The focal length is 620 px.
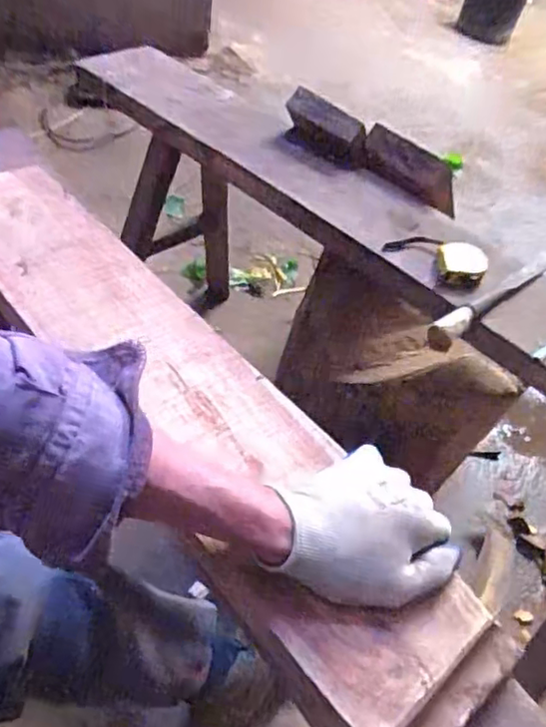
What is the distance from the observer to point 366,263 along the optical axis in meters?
0.838

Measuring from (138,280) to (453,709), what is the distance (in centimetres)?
45.1

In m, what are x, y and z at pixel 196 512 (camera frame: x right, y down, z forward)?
(-0.045, 0.088, 0.354)

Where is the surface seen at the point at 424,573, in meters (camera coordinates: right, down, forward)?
(0.101, 0.141, 0.399)

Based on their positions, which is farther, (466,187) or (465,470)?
(466,187)

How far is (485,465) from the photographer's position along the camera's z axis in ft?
3.942

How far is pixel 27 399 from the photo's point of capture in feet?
0.999

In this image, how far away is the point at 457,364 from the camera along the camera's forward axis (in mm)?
816

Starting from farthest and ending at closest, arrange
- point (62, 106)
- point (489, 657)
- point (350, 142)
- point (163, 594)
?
point (62, 106) > point (350, 142) > point (163, 594) > point (489, 657)

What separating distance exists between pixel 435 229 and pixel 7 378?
0.668m

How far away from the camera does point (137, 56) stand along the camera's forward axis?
107.0cm

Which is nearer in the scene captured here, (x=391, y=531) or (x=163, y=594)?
(x=391, y=531)

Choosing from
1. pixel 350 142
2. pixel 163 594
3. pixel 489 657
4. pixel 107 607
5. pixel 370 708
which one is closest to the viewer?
pixel 370 708

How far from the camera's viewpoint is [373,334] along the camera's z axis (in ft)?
2.946

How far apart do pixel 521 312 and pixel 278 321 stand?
70.9cm

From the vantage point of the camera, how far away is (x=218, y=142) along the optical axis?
3.021ft

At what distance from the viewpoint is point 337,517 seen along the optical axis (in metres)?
0.397

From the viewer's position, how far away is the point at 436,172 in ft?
2.814

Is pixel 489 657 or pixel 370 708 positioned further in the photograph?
pixel 489 657

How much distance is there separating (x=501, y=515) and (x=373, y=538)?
0.825 metres

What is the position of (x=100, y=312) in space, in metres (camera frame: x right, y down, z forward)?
(-0.159, -0.045, 0.571)

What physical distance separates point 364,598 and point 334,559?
1.39 inches

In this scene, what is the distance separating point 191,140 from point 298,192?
0.199 metres
